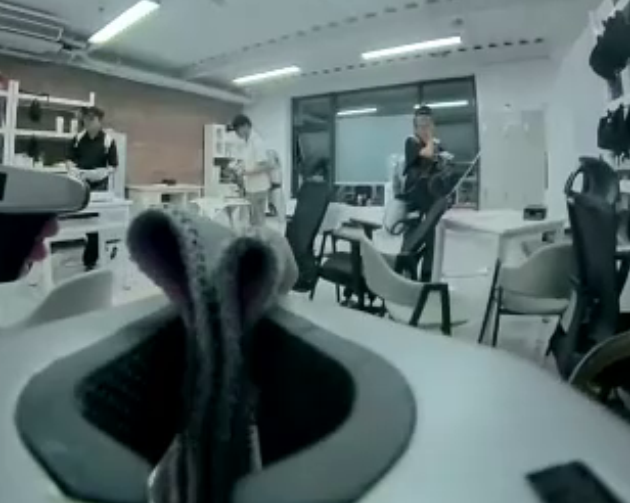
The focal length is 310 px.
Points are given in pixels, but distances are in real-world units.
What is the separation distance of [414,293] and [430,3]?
318.9 cm

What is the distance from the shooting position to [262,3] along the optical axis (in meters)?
2.51

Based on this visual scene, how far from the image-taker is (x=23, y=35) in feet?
5.94

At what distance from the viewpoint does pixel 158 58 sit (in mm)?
3761

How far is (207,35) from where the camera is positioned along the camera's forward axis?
3.18m

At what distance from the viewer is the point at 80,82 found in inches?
117.11

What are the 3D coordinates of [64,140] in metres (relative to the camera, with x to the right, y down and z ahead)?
(-3.061, -1.194, 2.797)

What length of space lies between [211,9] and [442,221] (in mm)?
3110

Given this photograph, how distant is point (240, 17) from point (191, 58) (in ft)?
5.38

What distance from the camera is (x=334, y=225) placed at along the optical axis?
264.0 cm

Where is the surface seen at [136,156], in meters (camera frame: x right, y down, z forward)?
(-2.786, -1.376, 4.119)

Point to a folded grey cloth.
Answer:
(201,305)

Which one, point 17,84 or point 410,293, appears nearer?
point 410,293

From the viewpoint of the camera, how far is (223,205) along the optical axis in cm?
313.7

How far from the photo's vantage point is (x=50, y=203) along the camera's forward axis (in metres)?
0.16

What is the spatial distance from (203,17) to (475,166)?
442.6 cm
